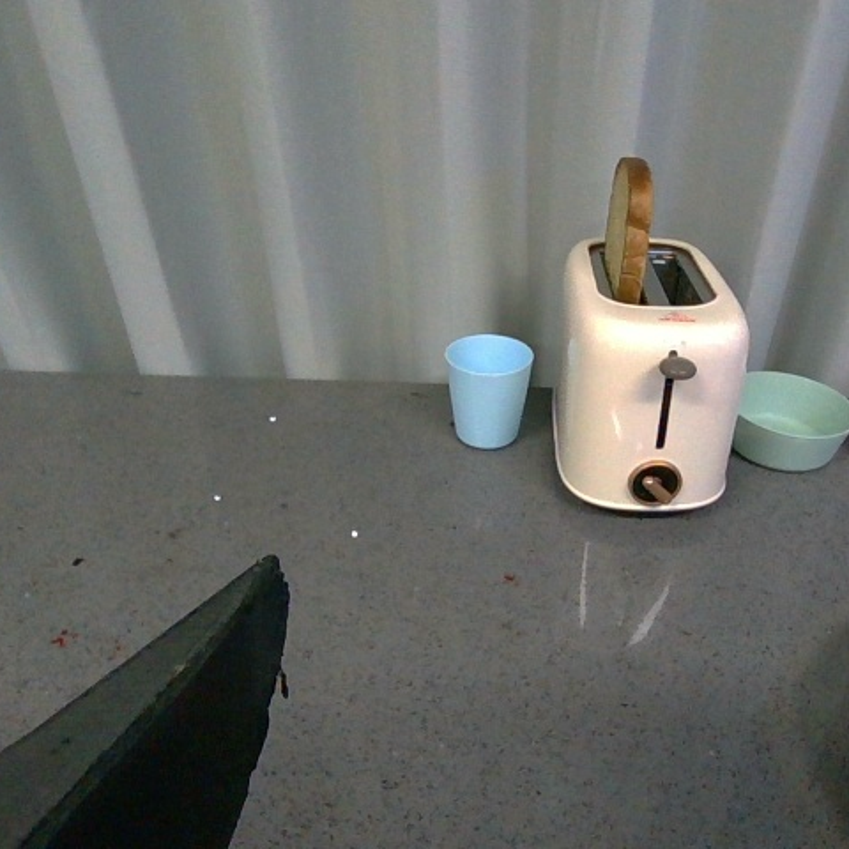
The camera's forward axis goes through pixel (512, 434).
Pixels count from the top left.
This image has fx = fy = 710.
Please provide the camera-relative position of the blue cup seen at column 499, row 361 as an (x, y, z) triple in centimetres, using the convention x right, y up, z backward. (-1.2, 6.7, -64.9)
